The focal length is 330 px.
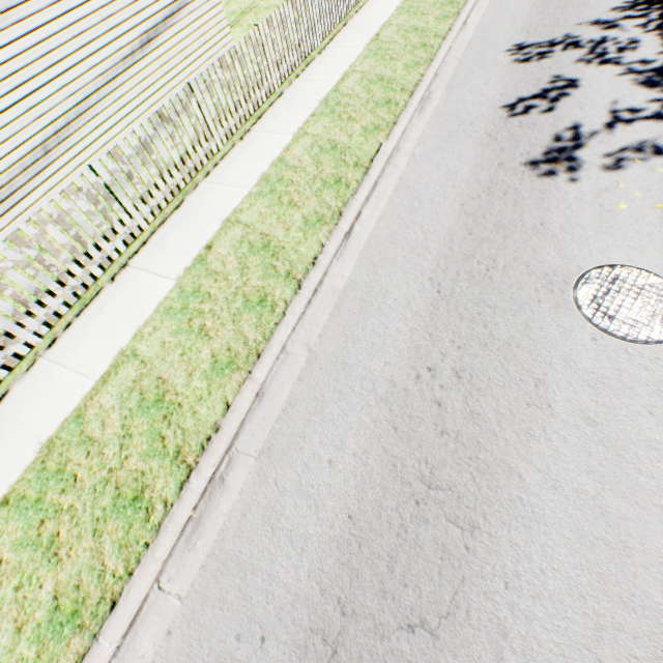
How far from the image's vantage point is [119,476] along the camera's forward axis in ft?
11.9

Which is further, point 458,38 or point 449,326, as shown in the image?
point 458,38

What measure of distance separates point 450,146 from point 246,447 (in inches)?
237

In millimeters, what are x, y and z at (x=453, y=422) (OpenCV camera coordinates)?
(1277, 951, 3477)

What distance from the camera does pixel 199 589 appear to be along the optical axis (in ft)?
10.0

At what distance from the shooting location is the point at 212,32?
9.41 metres

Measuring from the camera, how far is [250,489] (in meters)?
3.45

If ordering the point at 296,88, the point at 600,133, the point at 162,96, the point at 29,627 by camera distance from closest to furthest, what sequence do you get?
the point at 29,627 < the point at 600,133 < the point at 296,88 < the point at 162,96

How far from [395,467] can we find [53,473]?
3.81 m

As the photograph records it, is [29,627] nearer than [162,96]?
Yes

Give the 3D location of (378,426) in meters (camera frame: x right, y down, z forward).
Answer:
(0.51, 1.02, 3.58)

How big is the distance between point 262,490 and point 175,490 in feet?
2.98

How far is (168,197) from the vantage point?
20.4 ft

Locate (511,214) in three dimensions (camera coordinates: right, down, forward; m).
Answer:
(2.64, -1.71, 4.88)

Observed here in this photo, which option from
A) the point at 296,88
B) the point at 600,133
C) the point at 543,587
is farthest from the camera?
the point at 296,88

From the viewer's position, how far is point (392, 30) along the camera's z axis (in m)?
8.83

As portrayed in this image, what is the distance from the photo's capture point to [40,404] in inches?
168

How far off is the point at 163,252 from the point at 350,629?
5.53 metres

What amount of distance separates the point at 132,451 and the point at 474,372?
396cm

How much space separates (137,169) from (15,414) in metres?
4.08

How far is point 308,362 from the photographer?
4.13 meters

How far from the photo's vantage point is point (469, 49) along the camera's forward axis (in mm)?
7844

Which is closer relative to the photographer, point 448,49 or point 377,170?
point 377,170
